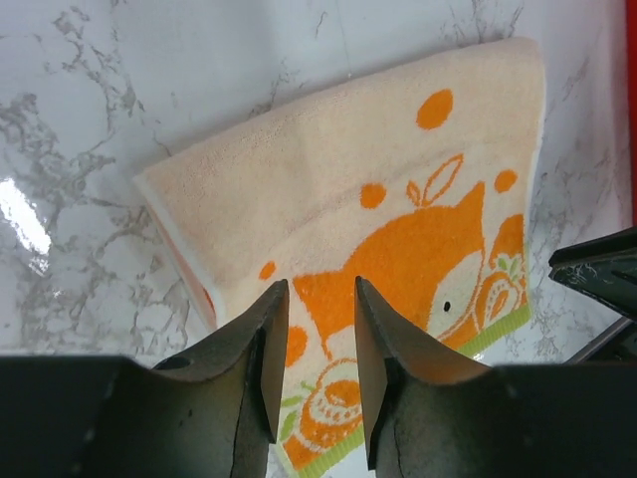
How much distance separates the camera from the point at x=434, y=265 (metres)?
0.274 metres, roughly.
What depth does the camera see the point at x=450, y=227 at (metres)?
Looks like 0.270 metres.
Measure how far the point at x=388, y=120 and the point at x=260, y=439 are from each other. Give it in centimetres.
My estimate is 18.1 centimetres.
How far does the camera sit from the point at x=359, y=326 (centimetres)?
About 13.3 centimetres.
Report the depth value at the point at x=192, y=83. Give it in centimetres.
Its depth is about 17.5 centimetres.
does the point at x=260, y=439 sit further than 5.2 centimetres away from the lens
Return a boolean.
True
